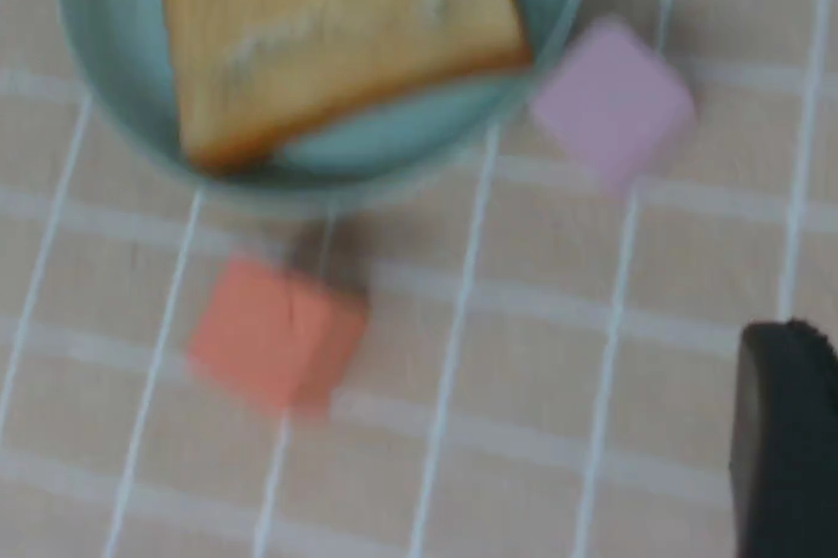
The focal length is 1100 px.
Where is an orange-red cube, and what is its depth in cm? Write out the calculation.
Position in the image: (280, 329)
Edge pixels: (208, 307), (345, 369)
Size in the image = √((345 − 208)² + (369 − 307)²) = 150 px
Real size ≈ 4.6 cm
Distance from the camera = focal length × real size ÷ size in the image = 1100 × 4.6 ÷ 150 = 33.7 cm
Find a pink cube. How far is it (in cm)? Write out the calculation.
Position in the image: (614, 101)
Edge pixels: (565, 57), (660, 152)
Size in the image = √((660 − 565)² + (152 − 57)²) = 134 px
Real size ≈ 3.9 cm
Distance from the camera = focal length × real size ÷ size in the image = 1100 × 3.9 ÷ 134 = 32.0 cm
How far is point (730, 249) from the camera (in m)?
0.33
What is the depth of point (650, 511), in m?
0.32
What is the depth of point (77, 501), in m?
0.35
